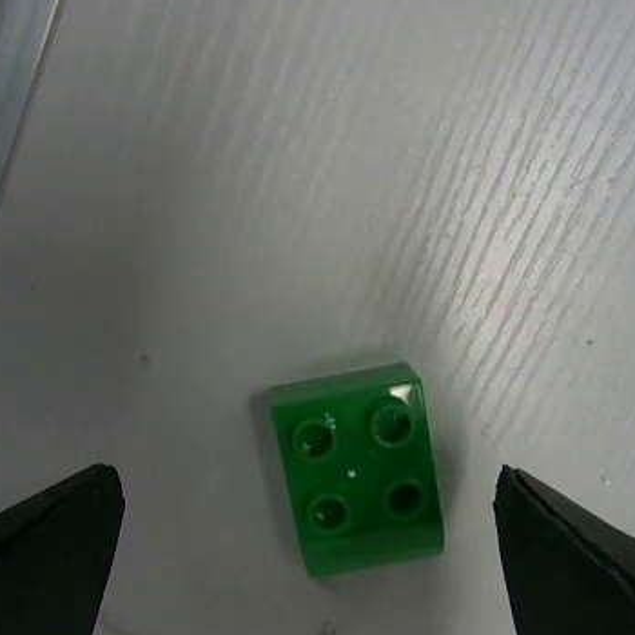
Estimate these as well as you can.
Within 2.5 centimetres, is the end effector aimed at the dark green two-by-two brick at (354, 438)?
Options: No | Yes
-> Yes
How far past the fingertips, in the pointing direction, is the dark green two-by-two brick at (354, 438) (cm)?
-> 0.7 centimetres
